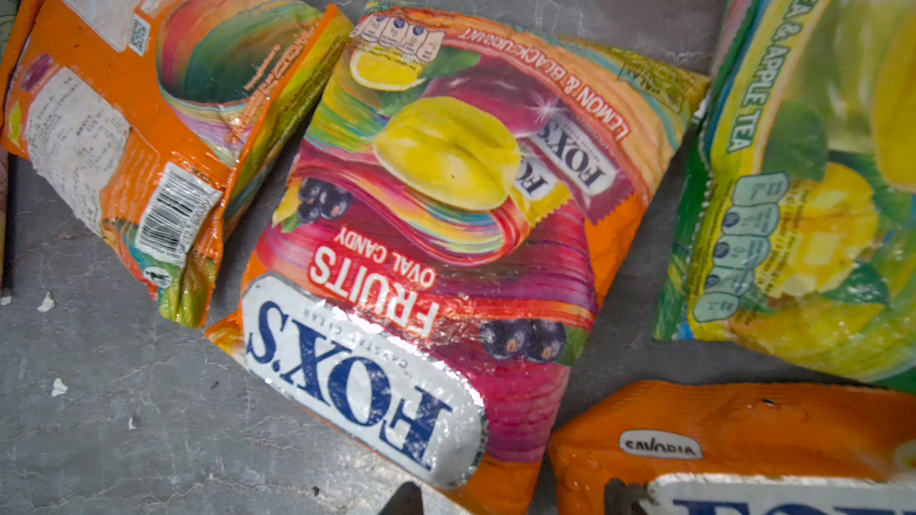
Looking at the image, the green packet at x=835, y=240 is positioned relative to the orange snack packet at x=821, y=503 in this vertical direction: up.
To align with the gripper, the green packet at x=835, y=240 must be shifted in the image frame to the left.
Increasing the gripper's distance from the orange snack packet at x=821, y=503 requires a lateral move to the left.
